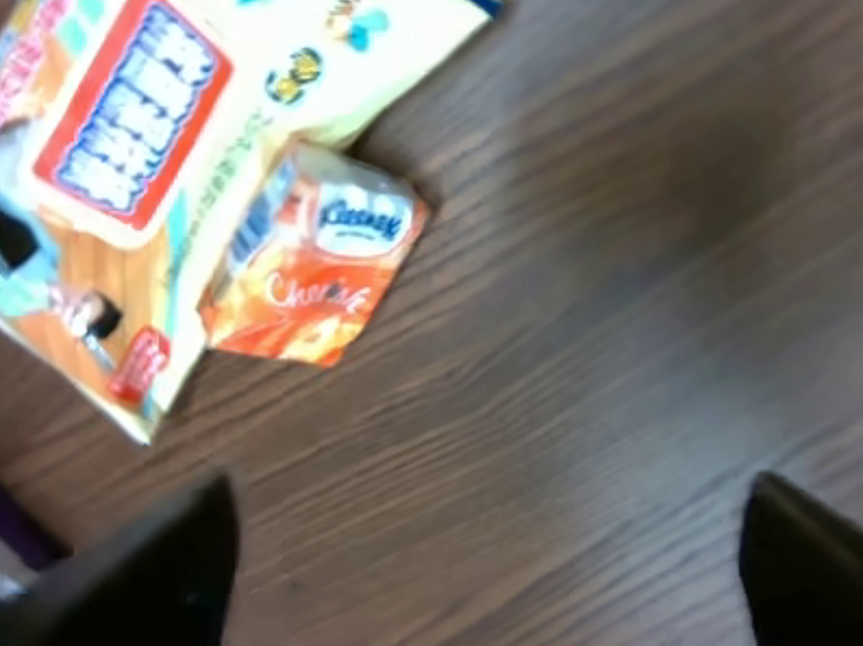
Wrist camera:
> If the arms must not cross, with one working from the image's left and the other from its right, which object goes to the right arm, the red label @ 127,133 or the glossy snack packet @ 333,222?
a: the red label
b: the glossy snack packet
b: the glossy snack packet
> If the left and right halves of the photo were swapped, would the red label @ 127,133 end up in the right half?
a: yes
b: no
a: yes
